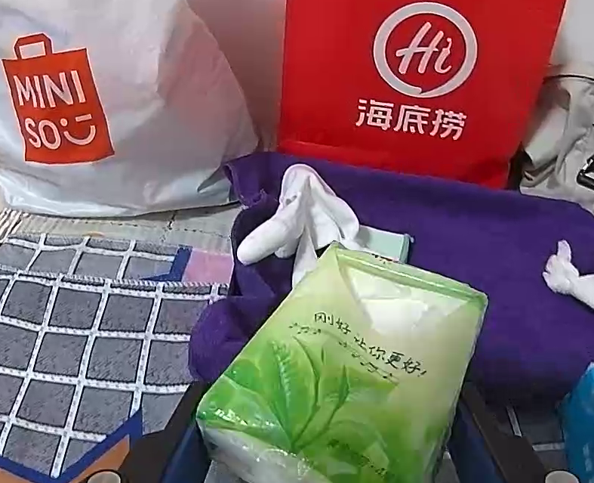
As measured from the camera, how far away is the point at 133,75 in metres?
0.279

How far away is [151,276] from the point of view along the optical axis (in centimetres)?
35.1

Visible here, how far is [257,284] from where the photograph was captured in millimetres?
314

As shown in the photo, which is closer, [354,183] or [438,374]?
[438,374]

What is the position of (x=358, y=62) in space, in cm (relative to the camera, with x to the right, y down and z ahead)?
(4.8, -14.7, 35.9)

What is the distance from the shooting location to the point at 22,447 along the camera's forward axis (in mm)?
236

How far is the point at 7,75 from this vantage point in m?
0.284

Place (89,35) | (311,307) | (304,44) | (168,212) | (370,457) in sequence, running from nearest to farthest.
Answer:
(370,457), (311,307), (89,35), (304,44), (168,212)

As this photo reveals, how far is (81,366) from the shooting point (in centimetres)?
28.7

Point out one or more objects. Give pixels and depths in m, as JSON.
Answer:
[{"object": "green tissue pack", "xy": [340, 391], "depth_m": 0.098}, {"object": "white glove", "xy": [302, 210], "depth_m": 0.348}, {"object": "small crumpled white tissue", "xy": [592, 282], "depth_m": 0.346}, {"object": "purple towel", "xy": [490, 263], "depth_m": 0.390}, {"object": "checked grey cloth", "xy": [53, 339], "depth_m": 0.300}, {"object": "white Miniso bag", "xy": [98, 51], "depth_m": 0.265}]

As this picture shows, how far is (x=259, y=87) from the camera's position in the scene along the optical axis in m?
0.490

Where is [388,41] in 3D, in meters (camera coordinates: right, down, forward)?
(0.070, -0.161, 0.343)

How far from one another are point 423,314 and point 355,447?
0.040m

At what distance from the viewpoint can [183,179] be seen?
0.373 m

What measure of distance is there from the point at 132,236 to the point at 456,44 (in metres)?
0.312

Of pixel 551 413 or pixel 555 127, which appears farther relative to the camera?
pixel 555 127

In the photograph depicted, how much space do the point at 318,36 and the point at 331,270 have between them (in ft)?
0.937

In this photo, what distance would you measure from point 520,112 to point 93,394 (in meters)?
0.414
